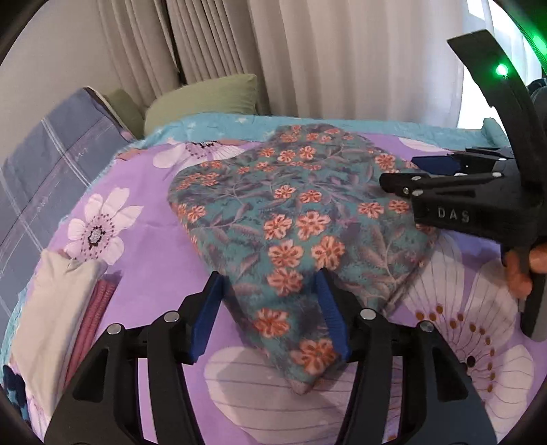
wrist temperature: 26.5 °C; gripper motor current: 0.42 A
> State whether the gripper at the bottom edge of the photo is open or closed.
It is open.
> Looking at this photo, what's the depth of the purple flowered bedspread located at (143, 274) (centimeters)? Digits only.
18.0
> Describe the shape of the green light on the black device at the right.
The green light is a small round dot.
> If I'm looking through this camera, how far away is point (177, 167) (centimeters)? Digits only.
34.6
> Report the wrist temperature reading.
The wrist temperature is 26.5 °C.
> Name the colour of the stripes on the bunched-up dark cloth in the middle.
No stripes; it has orange flowers.
> What's the distance from my viewpoint to point (268, 271) (centimeters)? Digits only.
12.8
